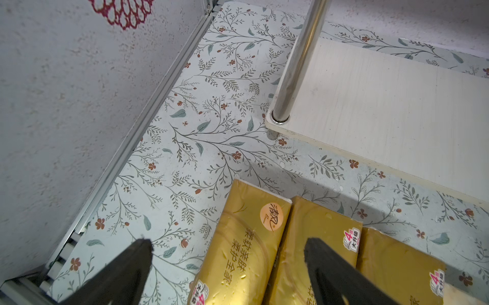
The sideways and vertical offset from the gripper's axis to the end gold pack at (406, 273) is nineteen centimetres to the right and eleven centimetres down.
Projected onto the approach axis, the distance from the fingertips to the end gold pack at (406, 273) comes to five centimetres.
The planar move that aligns the end effector with the outermost gold pack at (231, 278) is zero centimetres to the left and twelve centimetres down.
The gripper's remaining advance to be level with the outermost gold pack at (231, 278) is five centimetres.
